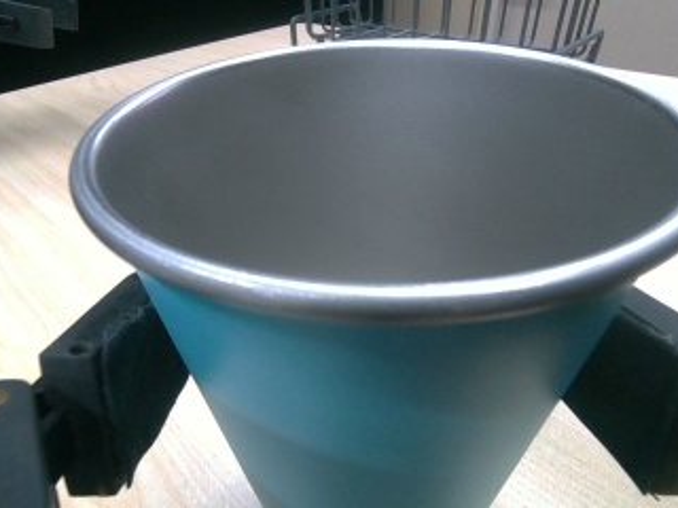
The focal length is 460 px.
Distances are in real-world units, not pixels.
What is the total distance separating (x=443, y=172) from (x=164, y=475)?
0.417ft

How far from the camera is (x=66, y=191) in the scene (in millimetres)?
289

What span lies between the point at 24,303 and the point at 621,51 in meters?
1.56

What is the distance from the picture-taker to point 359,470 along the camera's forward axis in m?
0.06

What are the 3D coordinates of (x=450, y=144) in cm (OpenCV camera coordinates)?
(2.3, -2.3, 9.6)

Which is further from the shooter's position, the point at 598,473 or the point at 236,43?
the point at 236,43

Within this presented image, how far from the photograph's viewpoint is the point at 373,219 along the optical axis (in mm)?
106

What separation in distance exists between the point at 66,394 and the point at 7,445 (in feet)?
0.04

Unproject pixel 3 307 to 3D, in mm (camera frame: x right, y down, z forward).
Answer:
(-155, 25, 205)

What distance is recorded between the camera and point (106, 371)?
64 millimetres

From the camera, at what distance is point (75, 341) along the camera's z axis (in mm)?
65

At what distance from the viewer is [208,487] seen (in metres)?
0.14

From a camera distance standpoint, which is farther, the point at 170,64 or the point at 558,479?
the point at 170,64

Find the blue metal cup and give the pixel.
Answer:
[395, 350]

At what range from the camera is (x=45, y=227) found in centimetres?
25.7

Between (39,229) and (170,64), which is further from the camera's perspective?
(170,64)

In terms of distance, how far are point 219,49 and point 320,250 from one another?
1.811 ft

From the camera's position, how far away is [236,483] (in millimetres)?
143
